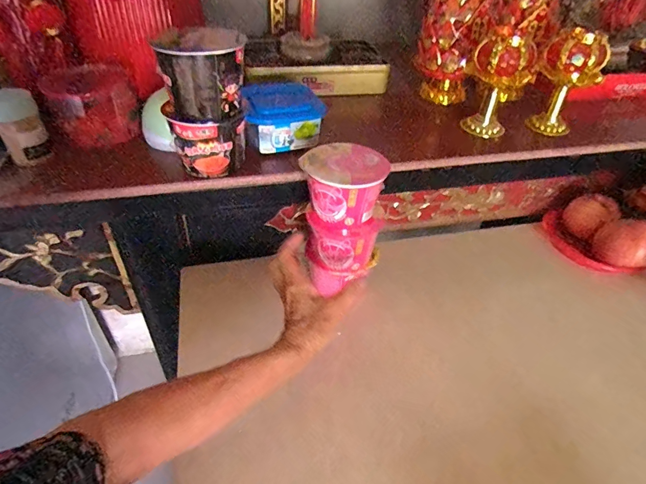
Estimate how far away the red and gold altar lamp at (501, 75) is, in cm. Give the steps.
Opposite edges: (522, 32), (466, 132)
Real size ≈ 17.4 cm
Apparent size = √((522 − 466)² + (132 − 32)²) = 115 px
Focal length ≈ 410 px
Depth = focal length × real size ÷ apparent size = 410 × 17.4 ÷ 115 = 62.0 cm
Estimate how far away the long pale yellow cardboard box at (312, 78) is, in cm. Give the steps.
Opposite edges: (251, 82), (388, 79)
Real size ≈ 24.3 cm
Apparent size = √((388 − 251)² + (82 − 79)²) = 137 px
Depth = focal length × real size ÷ apparent size = 410 × 24.3 ÷ 137 = 72.7 cm
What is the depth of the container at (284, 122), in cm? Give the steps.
Opposite edges: (245, 114), (325, 114)
Real size ≈ 11.3 cm
Apparent size = 325 − 245 = 80 px
Depth = focal length × real size ÷ apparent size = 410 × 11.3 ÷ 80 = 57.9 cm
